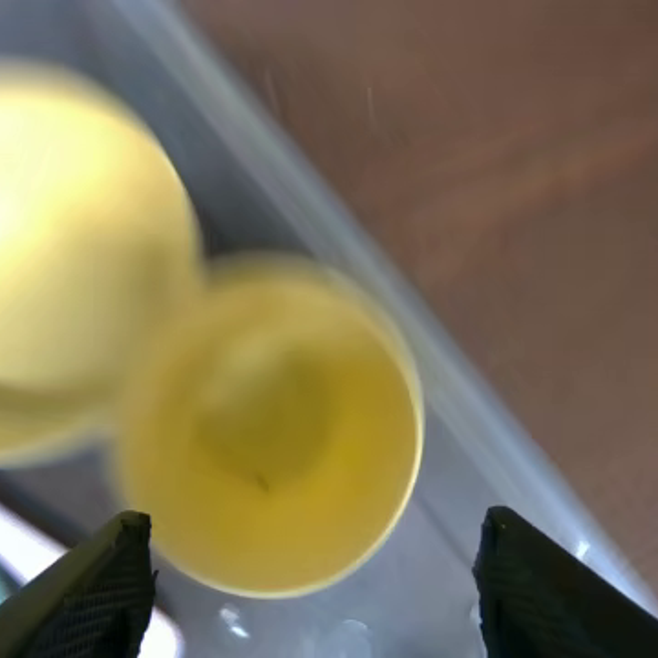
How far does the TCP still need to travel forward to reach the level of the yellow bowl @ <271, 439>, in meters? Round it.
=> 0.11 m
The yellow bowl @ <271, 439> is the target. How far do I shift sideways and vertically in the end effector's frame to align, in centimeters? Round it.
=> Left 1 cm / down 6 cm
